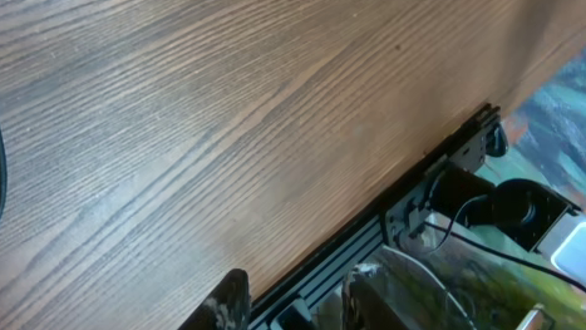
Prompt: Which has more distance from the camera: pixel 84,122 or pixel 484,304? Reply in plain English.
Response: Comparing pixel 484,304 with pixel 84,122, the object at greater depth is pixel 484,304.

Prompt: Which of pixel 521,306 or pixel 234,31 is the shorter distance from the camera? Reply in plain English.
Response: For pixel 521,306 versus pixel 234,31, closer to the camera is pixel 234,31.

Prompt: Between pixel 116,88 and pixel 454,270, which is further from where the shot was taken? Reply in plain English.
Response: Seen from the camera, of pixel 454,270 and pixel 116,88 the further one is pixel 454,270.

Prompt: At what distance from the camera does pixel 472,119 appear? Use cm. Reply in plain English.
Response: From where the picture was taken, pixel 472,119 is about 55.8 centimeters away.

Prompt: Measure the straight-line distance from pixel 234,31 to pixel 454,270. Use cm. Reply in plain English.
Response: The distance from pixel 234,31 to pixel 454,270 is 164.6 centimeters.

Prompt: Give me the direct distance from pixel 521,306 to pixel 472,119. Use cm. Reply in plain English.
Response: Straight-line distance, pixel 521,306 to pixel 472,119: 123.0 centimeters.

